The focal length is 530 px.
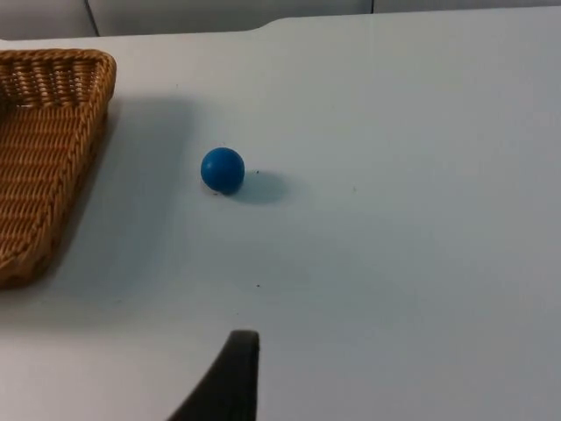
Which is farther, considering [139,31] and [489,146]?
[139,31]

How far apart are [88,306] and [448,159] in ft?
1.22

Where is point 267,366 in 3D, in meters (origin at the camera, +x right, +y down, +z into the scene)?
(-0.009, 0.106, 0.405)

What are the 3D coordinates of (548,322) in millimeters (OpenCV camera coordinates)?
(208, 75, 418)

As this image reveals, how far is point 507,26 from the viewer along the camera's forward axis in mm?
710

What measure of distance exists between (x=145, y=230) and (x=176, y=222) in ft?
0.10

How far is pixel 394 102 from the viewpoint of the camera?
61.5cm

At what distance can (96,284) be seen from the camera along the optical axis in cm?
46.3

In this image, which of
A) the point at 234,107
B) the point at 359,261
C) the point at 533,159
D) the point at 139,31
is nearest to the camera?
the point at 359,261

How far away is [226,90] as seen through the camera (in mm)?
645

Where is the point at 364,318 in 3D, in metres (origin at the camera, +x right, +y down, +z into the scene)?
(0.068, 0.075, 0.428)

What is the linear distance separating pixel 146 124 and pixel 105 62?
0.08 metres

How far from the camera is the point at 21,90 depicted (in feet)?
1.97

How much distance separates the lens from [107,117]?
59.8cm

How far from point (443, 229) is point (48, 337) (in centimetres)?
34.8

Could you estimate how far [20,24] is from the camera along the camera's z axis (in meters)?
0.80

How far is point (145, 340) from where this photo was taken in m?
0.42

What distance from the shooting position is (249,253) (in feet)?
1.57

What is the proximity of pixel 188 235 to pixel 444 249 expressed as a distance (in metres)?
0.23

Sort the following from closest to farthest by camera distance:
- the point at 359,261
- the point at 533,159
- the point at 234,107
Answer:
the point at 359,261 → the point at 533,159 → the point at 234,107

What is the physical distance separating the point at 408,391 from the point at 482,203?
0.21 m

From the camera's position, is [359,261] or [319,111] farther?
[319,111]

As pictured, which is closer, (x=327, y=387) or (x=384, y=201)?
(x=327, y=387)
